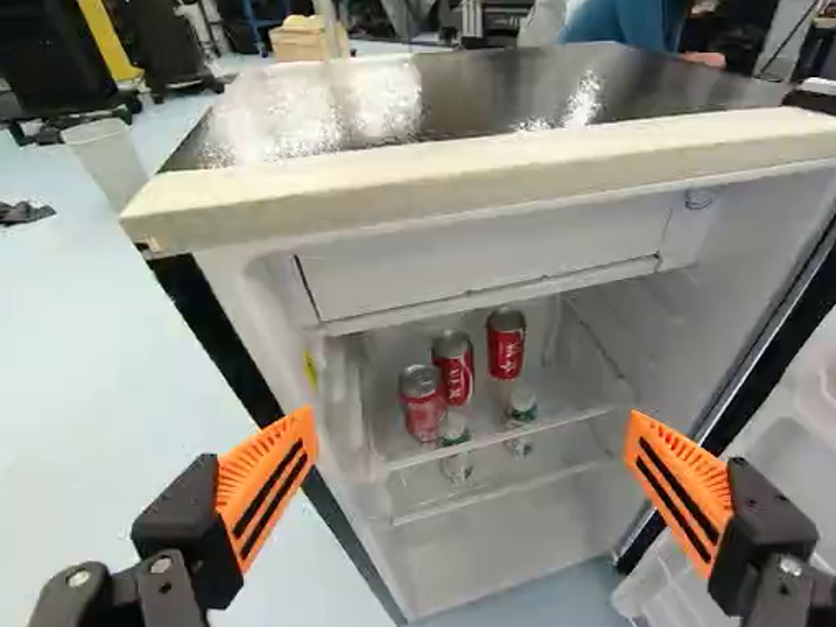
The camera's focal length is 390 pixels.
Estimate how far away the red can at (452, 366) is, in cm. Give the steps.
True size: about 11.2 cm
Edges: (452, 329), (452, 405)
Size in pixels = 405 - 329 = 76 px
Depth = focal length * true size / size in pixels = 390 * 11.2 / 76 = 57.5 cm
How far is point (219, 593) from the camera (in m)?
0.112
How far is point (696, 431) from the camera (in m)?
0.497
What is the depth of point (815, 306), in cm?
31.6
